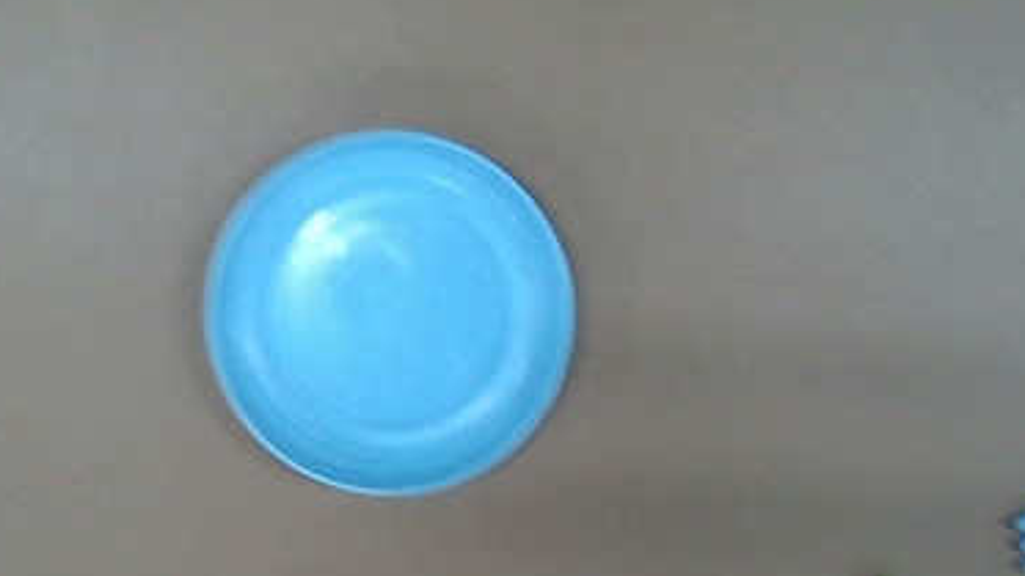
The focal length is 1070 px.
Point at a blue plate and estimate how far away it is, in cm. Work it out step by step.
Location: (387, 276)
Endpoints: (259, 181), (520, 443)
Size in pixels = sqrt((520 - 259)^2 + (443 - 181)^2) = 370 px
Actual size ≈ 20.2 cm
Distance from the camera = focal length * actual size / size in pixels = 1070 * 20.2 / 370 = 58.4 cm
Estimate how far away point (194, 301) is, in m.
0.60
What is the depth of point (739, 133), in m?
0.60
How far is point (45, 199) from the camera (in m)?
0.59
